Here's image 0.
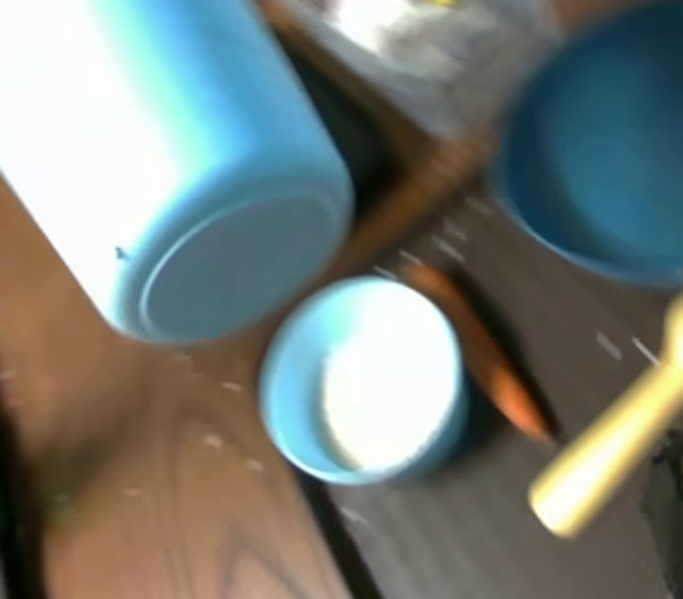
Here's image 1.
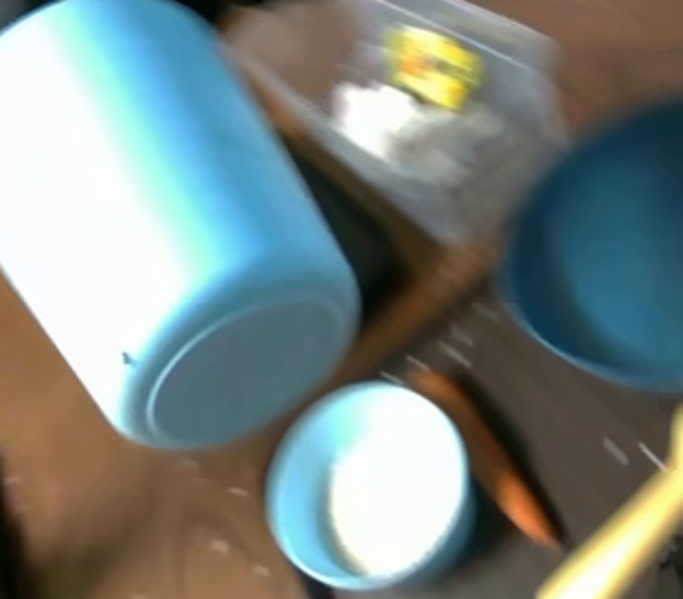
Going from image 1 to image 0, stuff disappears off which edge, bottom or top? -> top
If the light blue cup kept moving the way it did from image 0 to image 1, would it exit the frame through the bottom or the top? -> the bottom
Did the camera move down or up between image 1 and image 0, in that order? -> down
